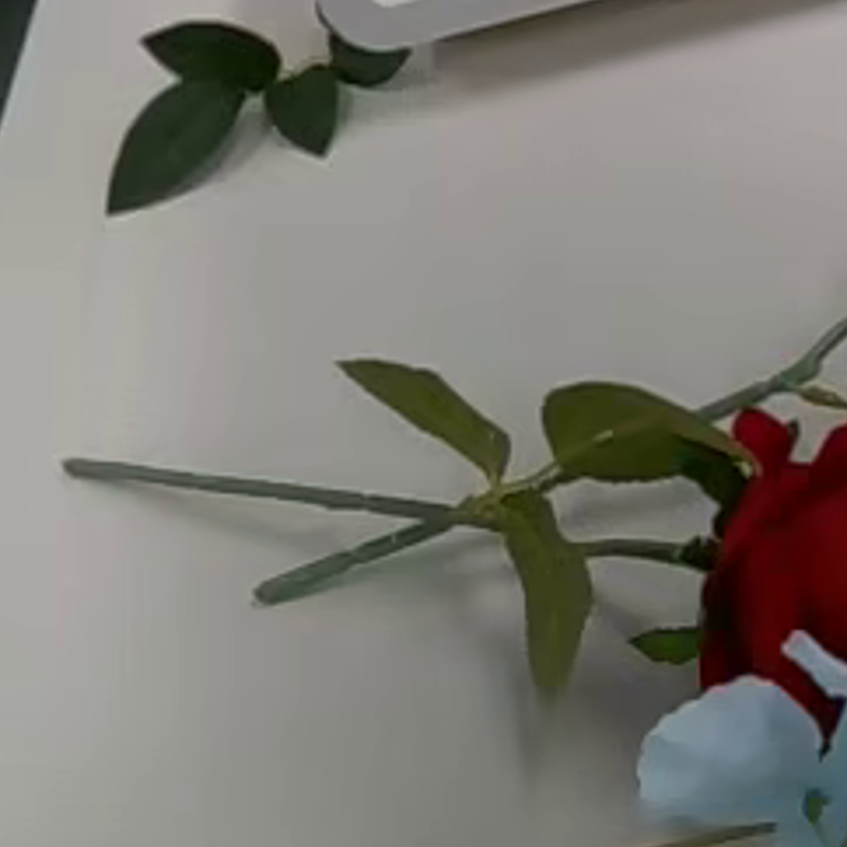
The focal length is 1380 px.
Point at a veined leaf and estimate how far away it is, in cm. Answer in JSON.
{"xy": [428, 404], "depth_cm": 38.1}
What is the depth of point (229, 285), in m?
0.517
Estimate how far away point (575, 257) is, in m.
0.470
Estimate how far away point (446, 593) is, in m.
0.395
